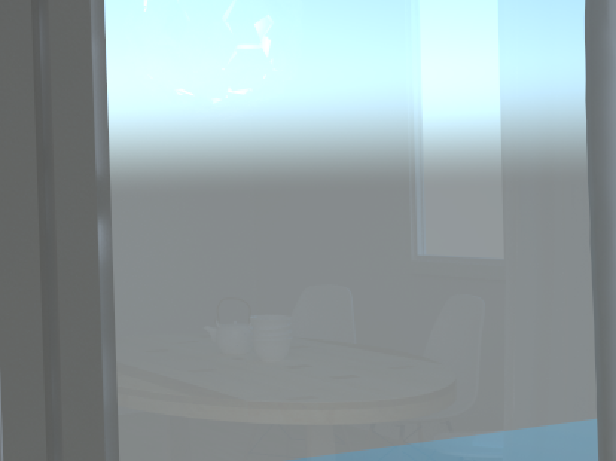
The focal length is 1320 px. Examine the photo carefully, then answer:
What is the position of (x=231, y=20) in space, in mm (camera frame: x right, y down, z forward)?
(-122, -336, 2101)

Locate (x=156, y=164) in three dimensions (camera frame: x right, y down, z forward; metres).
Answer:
(-0.23, -0.10, 2.05)

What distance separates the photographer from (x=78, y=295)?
195cm

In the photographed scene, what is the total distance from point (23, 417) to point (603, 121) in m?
1.10

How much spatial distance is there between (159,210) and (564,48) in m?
0.85

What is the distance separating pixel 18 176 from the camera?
75.2 inches

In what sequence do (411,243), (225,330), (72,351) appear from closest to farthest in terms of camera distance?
(72,351)
(225,330)
(411,243)

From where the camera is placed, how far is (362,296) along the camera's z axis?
7.28 feet

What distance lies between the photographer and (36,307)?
1.93 m

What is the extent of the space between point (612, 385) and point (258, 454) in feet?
2.08

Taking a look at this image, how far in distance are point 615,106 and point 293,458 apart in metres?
0.82

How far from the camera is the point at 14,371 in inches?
75.3

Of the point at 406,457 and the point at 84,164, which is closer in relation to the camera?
the point at 84,164

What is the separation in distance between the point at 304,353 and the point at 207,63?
1.64ft

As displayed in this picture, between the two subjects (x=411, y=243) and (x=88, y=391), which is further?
(x=411, y=243)

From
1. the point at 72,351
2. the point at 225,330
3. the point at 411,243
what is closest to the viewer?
the point at 72,351

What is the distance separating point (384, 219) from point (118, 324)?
501mm

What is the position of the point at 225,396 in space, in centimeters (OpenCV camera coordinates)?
(-13, 26, 210)

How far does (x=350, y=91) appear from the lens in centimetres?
220

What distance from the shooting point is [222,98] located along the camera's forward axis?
6.87 ft

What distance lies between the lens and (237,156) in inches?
83.0

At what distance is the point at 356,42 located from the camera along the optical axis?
2.21m

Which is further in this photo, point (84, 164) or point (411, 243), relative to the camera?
point (411, 243)
